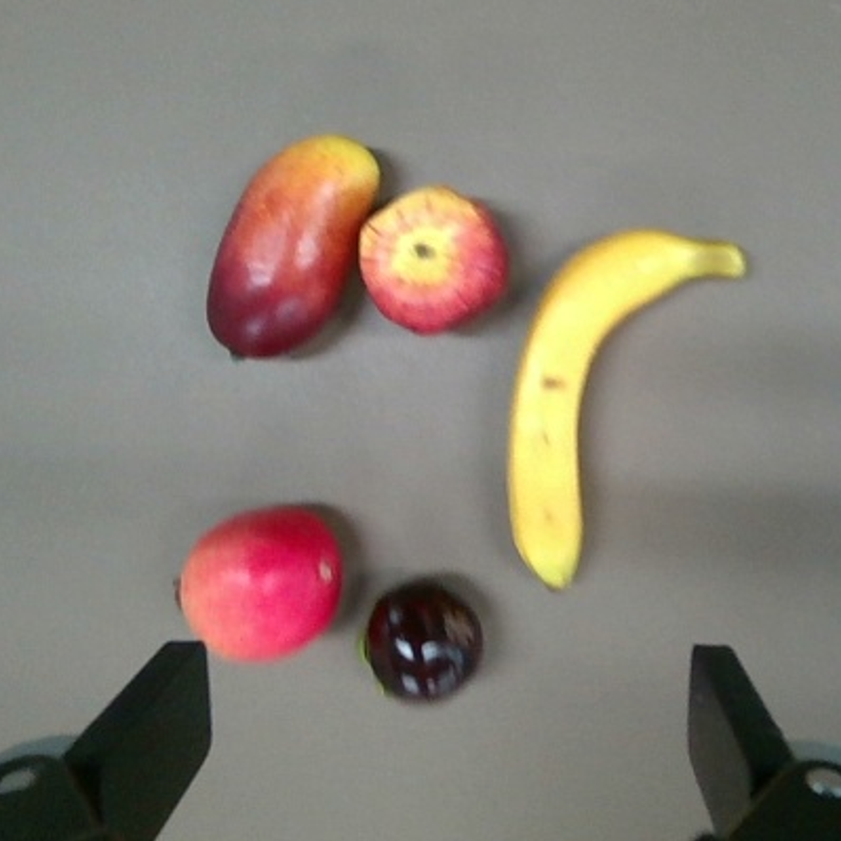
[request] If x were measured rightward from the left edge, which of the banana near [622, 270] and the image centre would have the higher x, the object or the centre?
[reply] the object
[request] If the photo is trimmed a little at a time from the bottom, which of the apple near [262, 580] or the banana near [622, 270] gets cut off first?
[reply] the apple
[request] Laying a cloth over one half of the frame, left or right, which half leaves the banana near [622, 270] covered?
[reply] right
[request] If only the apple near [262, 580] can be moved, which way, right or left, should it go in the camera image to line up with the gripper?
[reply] right
